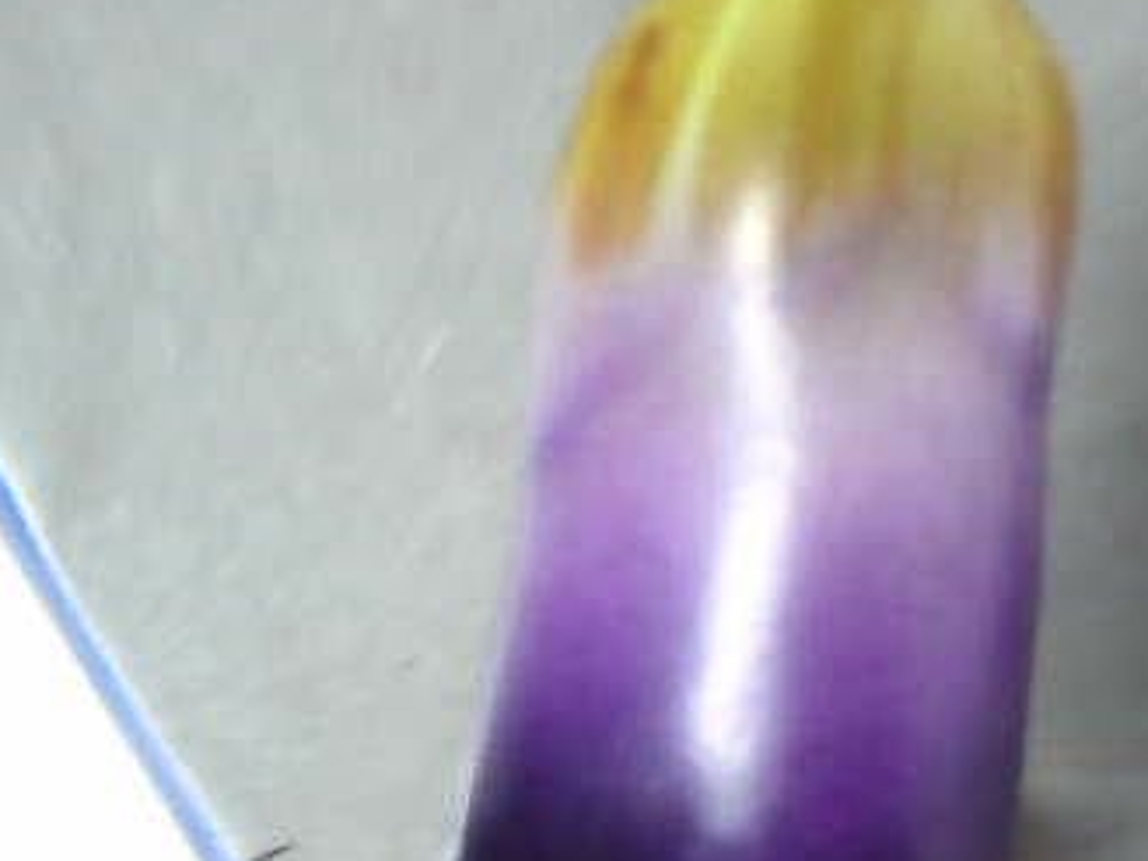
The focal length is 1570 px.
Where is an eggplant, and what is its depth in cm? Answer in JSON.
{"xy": [771, 635], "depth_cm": 9.0}
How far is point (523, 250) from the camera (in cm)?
27.8
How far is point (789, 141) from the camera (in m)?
0.09
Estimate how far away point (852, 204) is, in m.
0.09
